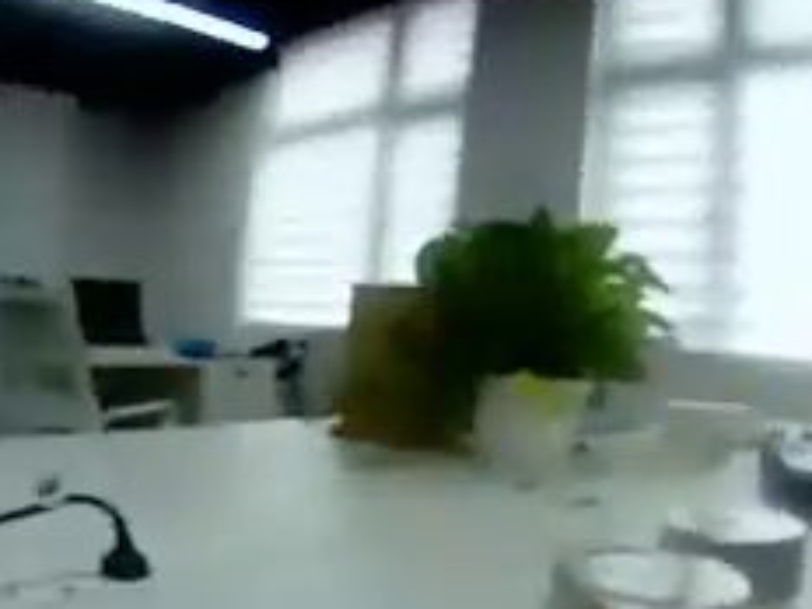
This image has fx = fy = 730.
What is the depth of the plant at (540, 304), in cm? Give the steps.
Real size ≈ 34.3 cm
Endpoints: (428, 334), (655, 274)
Size in pixels = sqrt((655 - 428)^2 + (334 - 274)^2) = 235 px
Distance = focal length * real size / size in pixels = 730 * 34.3 / 235 = 106.5 cm
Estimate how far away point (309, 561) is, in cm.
54.9
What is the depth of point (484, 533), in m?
0.68
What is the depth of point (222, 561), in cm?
52.1
